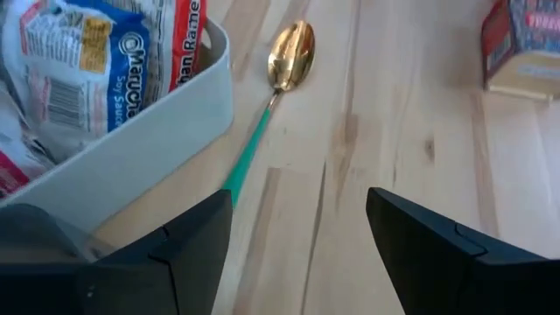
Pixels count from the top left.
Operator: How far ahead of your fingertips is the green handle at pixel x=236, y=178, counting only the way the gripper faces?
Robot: about 11.0 centimeters
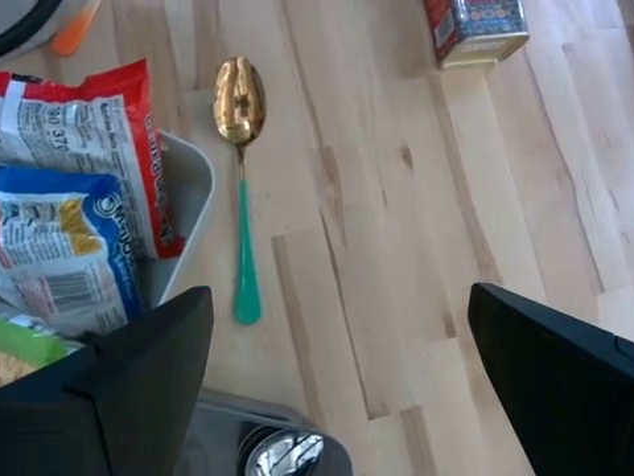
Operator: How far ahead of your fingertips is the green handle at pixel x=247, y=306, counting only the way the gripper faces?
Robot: about 19.3 centimeters
